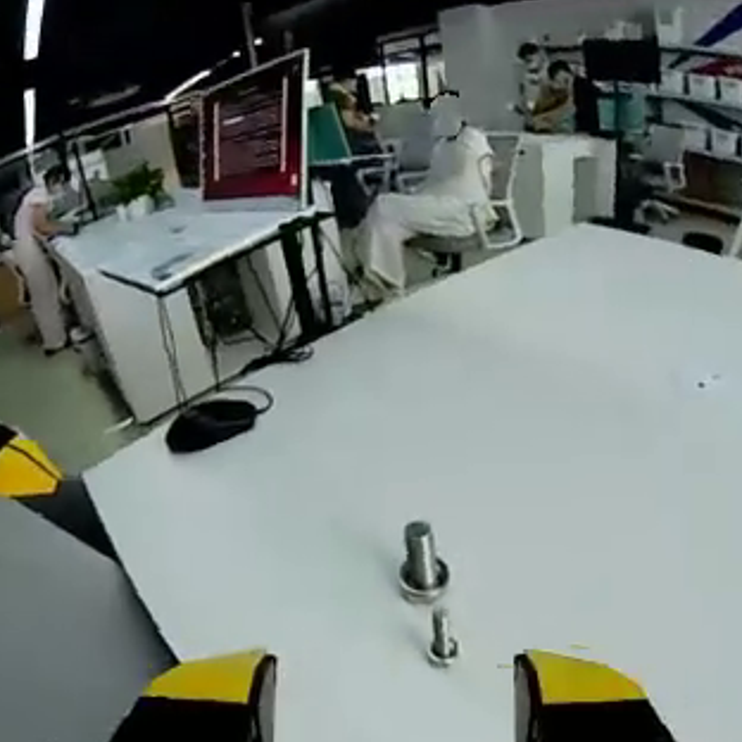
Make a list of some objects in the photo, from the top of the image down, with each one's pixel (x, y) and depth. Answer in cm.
- computer monitor: [253, 139], 70.9 cm
- white storage bin: [726, 143], 344.7 cm
- white office chair: [664, 151], 362.1 cm
- black computer mouse: [208, 424], 55.8 cm

